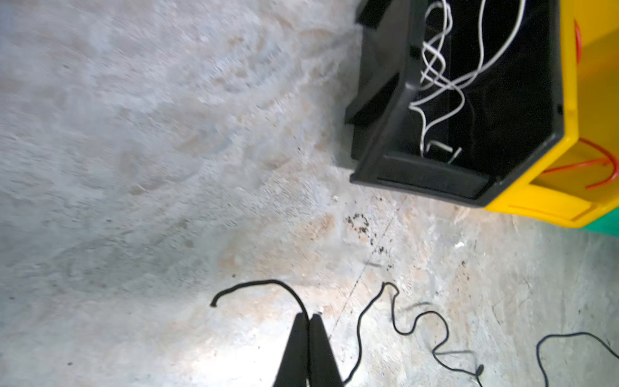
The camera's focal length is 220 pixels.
Which of these is closer to the viewer: point 181,337 or point 454,193? Point 181,337
the depth at point 508,205? 17.9 centimetres
How far away does point 265,226 sit from the point where this was shot? 16.1 centimetres
Point 508,205 to point 293,266, how far? 18.2 centimetres
Find the distance between point 293,266 and the camera. 16.4 centimetres
Distance of point 77,180 from the lens? 13.4 centimetres
More than 20 centimetres between the camera and point 186,91? (yes/no) No
